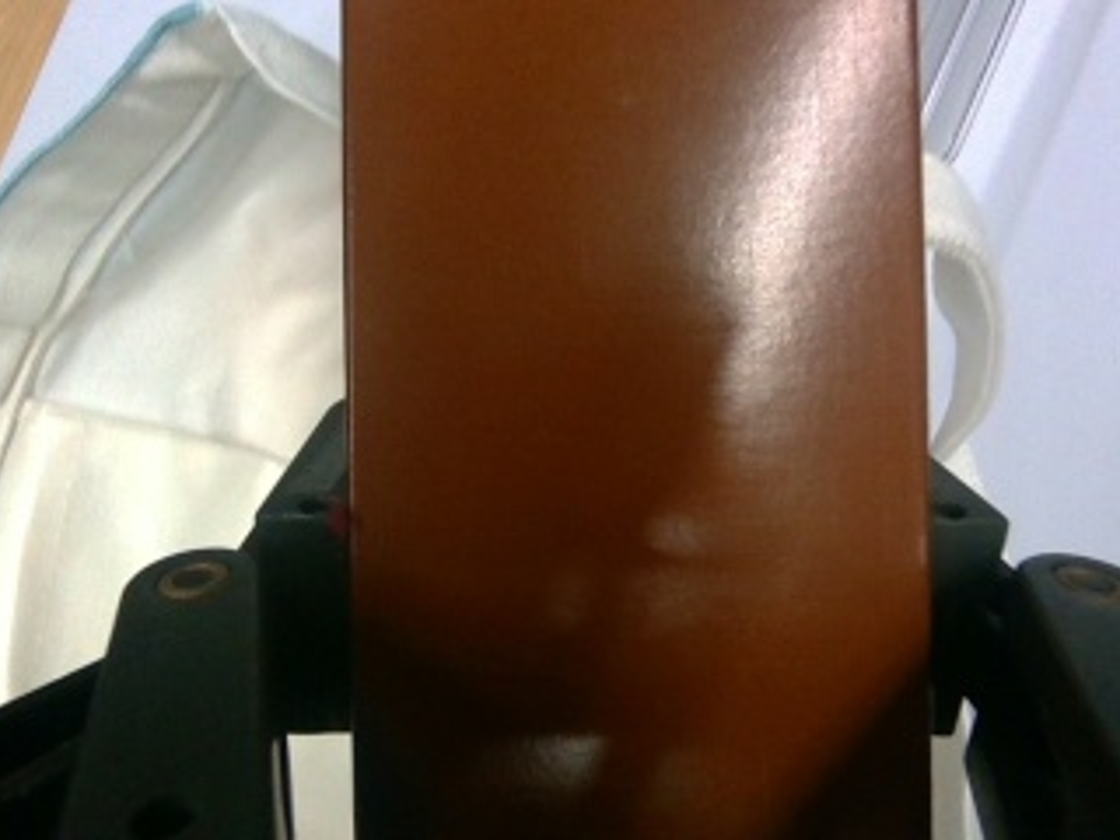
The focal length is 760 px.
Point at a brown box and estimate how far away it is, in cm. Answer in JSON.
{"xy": [638, 421], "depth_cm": 7.3}
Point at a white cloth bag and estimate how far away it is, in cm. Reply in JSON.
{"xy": [113, 369], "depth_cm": 23.7}
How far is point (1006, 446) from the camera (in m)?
0.235
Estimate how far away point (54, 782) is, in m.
0.065
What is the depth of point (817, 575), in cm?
7.2
